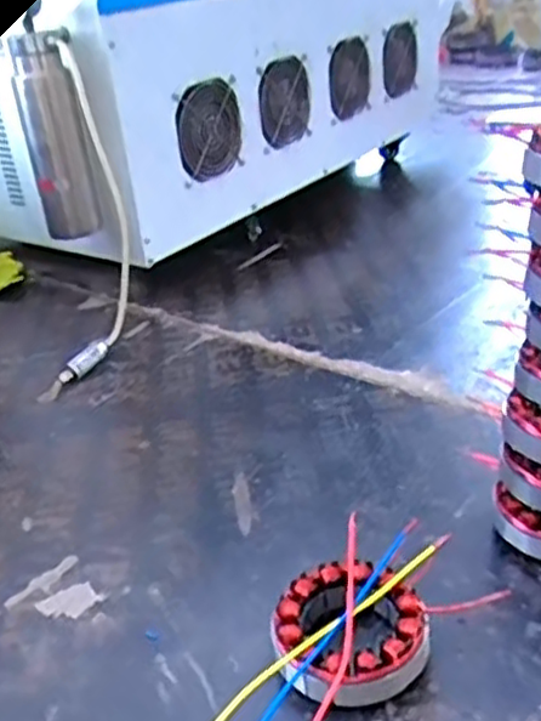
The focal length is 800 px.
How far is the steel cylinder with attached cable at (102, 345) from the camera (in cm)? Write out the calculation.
Opposite edges: (61, 35), (54, 399)
True size ≈ 38.6 cm
Size in pixels = √((61 − 54)² + (399 − 35)²) = 364 px
Distance from the camera = focal length × true size / size in pixels = 800 × 38.6 / 364 = 84.8 cm
